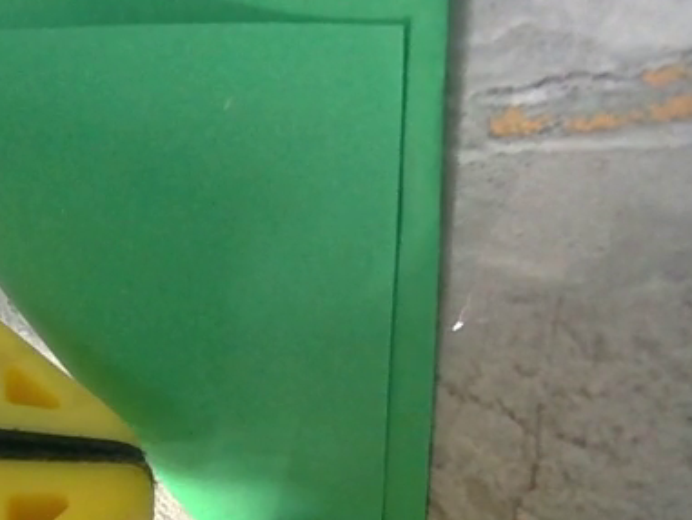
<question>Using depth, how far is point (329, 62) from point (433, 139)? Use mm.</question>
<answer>around 11 millimetres</answer>
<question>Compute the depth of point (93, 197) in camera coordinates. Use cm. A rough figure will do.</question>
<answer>around 8 centimetres</answer>
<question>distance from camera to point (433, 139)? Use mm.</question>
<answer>around 63 millimetres</answer>
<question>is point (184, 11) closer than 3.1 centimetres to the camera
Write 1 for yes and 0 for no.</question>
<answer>0</answer>
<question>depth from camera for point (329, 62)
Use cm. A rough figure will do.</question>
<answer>around 6 centimetres</answer>
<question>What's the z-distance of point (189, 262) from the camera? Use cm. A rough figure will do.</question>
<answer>around 8 centimetres</answer>
